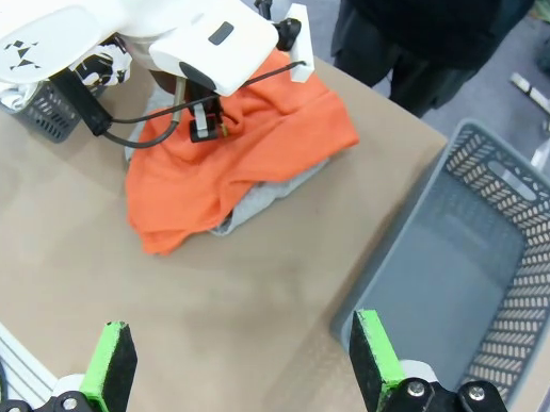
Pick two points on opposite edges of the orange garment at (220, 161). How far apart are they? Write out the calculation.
Actual span: about 29.4 cm
Edge pixels: (129, 221), (331, 90)
Span in the image = sqrt((331 - 129)^2 + (221 - 90)^2) = 241 px
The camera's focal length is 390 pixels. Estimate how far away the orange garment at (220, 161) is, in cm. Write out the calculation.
Distance = focal length * actual span / span in the image = 390 * 29.4 / 241 = 47.6 cm
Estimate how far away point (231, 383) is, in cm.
45.7
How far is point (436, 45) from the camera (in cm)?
62.3
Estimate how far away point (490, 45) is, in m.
0.581
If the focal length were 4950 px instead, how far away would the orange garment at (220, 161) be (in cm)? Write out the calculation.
Distance = focal length * actual span / span in the image = 4950 * 29.4 / 241 = 603.9 cm
